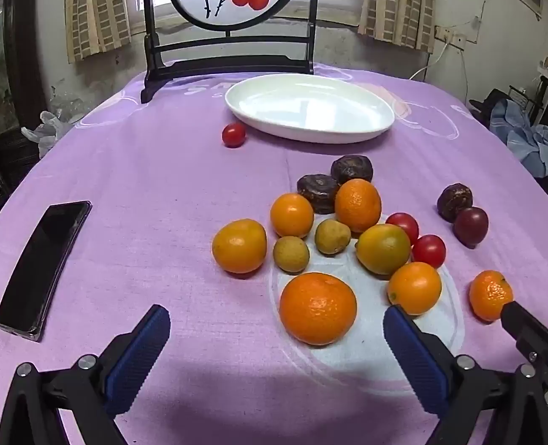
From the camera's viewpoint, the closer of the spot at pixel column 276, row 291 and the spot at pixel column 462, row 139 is the spot at pixel column 276, row 291.
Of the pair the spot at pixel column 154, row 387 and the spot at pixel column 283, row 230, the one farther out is the spot at pixel column 283, row 230.
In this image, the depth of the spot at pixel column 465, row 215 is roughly 0.198 m.
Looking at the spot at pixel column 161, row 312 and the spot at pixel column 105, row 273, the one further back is the spot at pixel column 105, row 273.
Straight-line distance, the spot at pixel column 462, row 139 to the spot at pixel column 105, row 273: 0.551 m.
